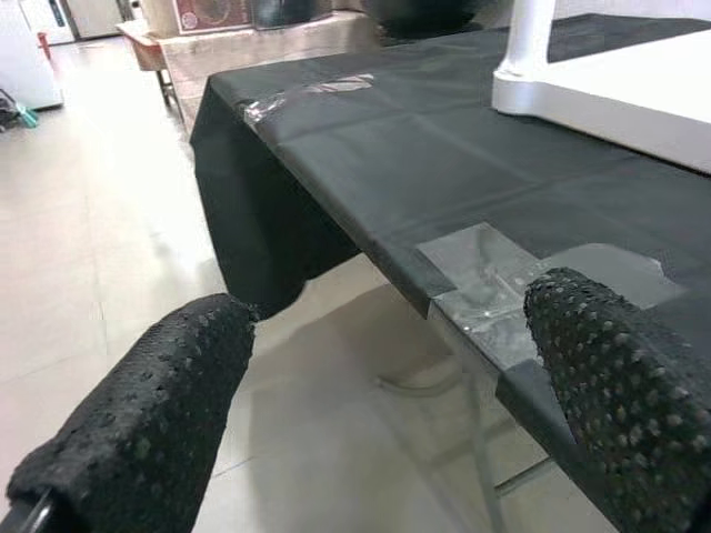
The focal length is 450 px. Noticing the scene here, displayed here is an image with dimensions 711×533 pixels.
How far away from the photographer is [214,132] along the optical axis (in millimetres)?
687

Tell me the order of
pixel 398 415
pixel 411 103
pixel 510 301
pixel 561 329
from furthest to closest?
pixel 398 415 → pixel 411 103 → pixel 510 301 → pixel 561 329

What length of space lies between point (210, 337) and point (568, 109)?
0.385 meters

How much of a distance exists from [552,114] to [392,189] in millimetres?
185

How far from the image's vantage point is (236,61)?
1.072 metres

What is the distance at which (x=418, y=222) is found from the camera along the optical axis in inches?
10.48

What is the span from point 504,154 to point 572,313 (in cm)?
28.2

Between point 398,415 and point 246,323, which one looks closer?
point 246,323

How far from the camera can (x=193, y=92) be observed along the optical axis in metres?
1.051

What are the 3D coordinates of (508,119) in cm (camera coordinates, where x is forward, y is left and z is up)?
(40.7, -13.3, 13.2)

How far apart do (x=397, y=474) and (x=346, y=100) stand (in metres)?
0.665

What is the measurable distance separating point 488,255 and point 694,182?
167 mm

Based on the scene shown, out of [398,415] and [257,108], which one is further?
[398,415]

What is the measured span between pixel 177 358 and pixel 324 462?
86.4 centimetres

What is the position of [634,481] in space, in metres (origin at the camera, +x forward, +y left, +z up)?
(0.066, -0.040, -0.032)

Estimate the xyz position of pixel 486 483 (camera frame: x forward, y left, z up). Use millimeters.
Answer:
(799, -223, -386)

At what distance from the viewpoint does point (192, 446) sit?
7.0 centimetres

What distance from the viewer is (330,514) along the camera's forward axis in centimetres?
78.9

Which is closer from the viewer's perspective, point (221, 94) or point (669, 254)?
point (669, 254)

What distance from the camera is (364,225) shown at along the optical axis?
0.273m

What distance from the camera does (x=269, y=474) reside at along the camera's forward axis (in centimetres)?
84.1

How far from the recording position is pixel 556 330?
8.8 centimetres

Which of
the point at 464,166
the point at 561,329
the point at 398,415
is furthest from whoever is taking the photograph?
the point at 398,415
